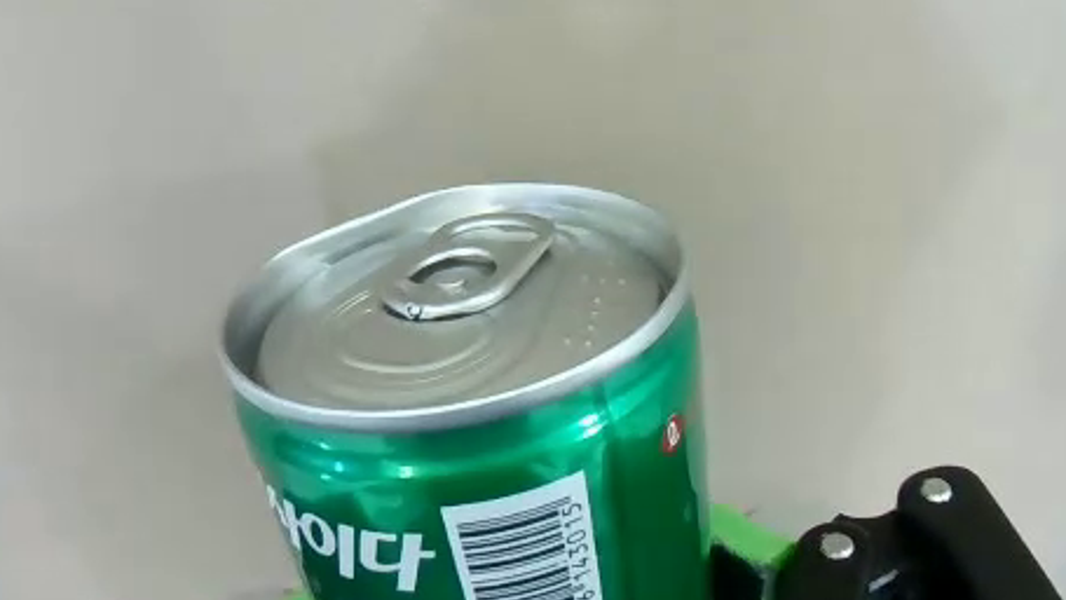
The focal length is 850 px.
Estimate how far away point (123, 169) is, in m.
0.142
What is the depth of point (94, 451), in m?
0.168
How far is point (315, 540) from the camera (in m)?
0.093
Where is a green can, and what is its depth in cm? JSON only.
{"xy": [460, 366], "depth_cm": 9.0}
